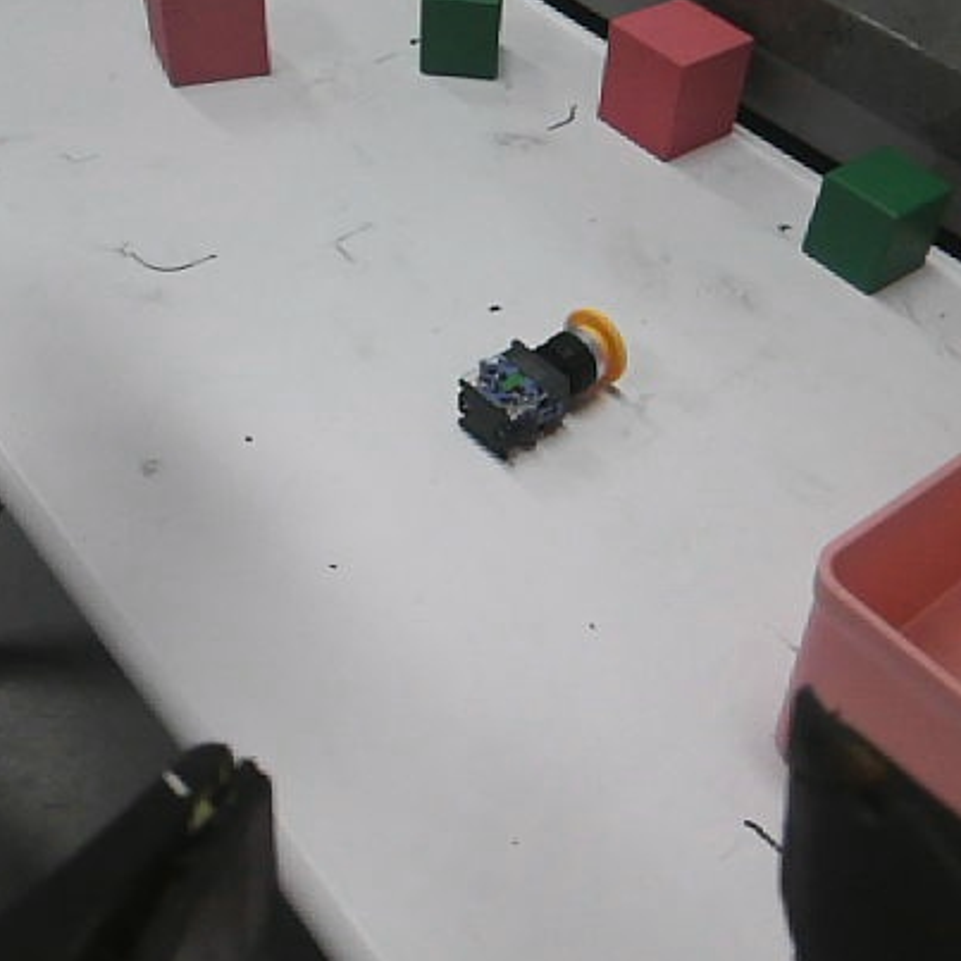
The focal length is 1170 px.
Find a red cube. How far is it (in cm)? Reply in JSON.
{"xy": [678, 63], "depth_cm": 65.1}
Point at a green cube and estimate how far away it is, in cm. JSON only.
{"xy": [878, 211], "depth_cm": 59.5}
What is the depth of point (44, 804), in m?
1.193
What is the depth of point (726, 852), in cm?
41.5
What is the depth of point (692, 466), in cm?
53.7
